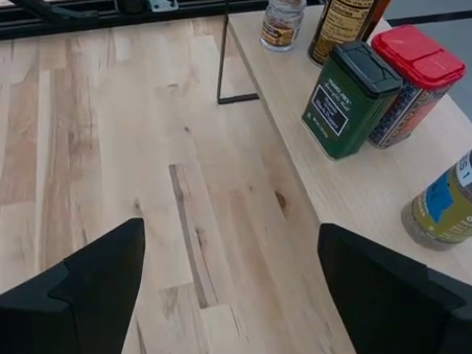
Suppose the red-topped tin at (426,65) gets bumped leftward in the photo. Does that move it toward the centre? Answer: yes
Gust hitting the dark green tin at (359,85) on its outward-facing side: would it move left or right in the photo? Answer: left
